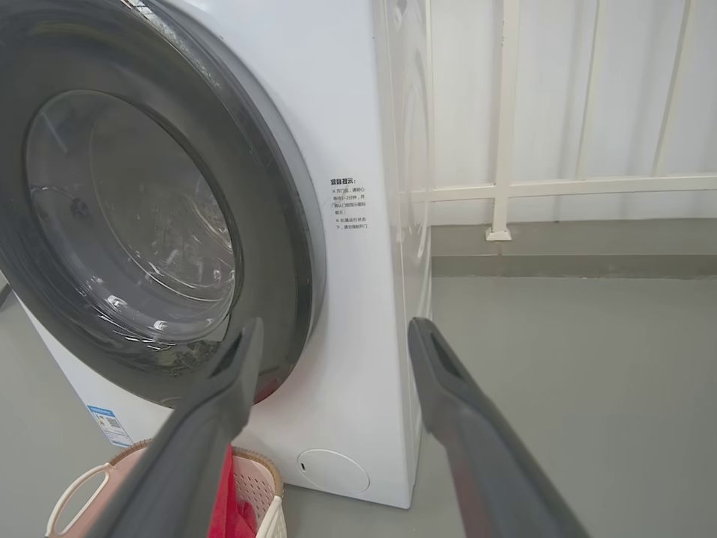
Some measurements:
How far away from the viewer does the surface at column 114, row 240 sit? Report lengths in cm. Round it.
46
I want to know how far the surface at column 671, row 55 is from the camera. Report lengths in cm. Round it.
87
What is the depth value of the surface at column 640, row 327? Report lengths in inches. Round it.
33
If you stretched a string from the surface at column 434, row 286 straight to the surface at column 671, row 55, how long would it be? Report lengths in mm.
769
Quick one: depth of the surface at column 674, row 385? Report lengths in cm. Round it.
68
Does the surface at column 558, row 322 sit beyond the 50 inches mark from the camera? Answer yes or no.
no
